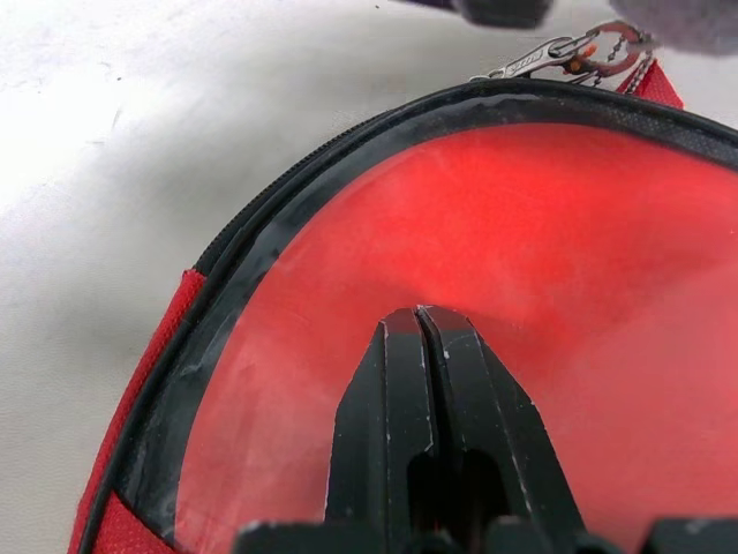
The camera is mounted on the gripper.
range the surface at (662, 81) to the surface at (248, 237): 5.2 inches
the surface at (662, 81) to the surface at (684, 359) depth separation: 1.2 inches
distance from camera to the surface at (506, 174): 4.8 inches
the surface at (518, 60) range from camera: 5.6 inches
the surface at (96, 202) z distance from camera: 5.4 inches
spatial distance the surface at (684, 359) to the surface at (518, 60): 3.9 inches
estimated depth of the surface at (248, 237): 4.2 inches
